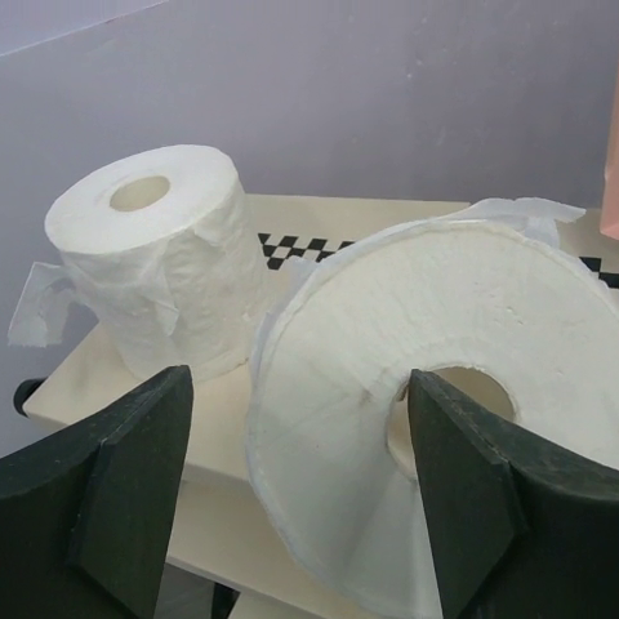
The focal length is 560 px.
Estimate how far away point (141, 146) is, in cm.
51.3
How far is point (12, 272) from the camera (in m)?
0.542
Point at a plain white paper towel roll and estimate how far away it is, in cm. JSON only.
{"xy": [150, 232], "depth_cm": 27.7}
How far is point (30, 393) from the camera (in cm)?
36.9
